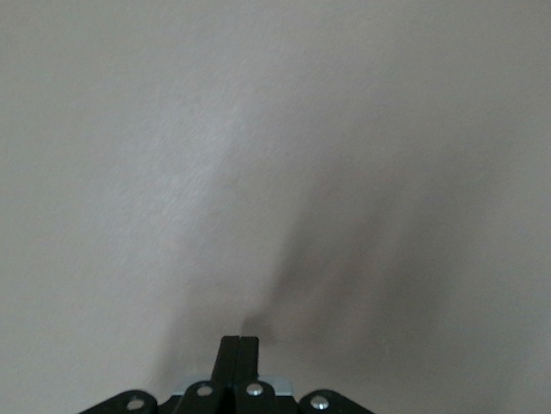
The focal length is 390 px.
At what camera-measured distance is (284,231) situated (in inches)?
7.06

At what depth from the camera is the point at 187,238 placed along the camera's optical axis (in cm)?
17.9

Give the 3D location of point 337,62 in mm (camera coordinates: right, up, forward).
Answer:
(28, 65, 178)

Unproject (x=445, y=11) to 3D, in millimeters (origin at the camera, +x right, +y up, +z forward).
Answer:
(76, 88, 178)

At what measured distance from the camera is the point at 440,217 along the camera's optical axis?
18.1cm

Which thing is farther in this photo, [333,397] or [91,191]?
[91,191]

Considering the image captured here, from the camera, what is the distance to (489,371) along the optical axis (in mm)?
183

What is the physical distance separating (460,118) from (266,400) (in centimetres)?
14.5

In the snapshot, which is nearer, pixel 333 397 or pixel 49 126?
pixel 333 397

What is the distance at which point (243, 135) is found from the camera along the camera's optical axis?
17.8 centimetres

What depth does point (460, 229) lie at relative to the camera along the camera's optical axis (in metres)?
0.18

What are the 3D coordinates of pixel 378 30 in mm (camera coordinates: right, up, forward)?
(46, 79, 178)

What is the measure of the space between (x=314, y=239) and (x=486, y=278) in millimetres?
81

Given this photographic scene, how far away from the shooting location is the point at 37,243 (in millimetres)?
177

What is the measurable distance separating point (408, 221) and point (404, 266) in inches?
0.81

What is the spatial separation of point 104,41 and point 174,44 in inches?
1.26

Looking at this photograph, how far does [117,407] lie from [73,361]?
0.301 feet

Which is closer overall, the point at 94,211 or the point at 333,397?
the point at 333,397

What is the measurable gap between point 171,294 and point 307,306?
0.06 meters

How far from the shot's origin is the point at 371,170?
0.589 ft

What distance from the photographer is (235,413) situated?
103 mm
